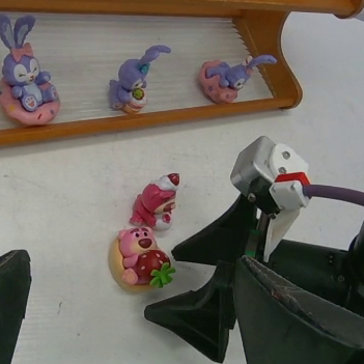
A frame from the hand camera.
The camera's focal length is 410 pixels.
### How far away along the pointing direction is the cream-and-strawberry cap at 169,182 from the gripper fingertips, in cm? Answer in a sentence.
The approach-axis offset between the TCP and the cream-and-strawberry cap at 169,182 is 19 cm.

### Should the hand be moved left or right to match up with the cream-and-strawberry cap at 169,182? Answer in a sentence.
The cream-and-strawberry cap at 169,182 lies to the gripper's right.

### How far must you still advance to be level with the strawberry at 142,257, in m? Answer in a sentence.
Counting only the direction the gripper points, the strawberry at 142,257 is ahead of the jaw tips by 0.12 m.

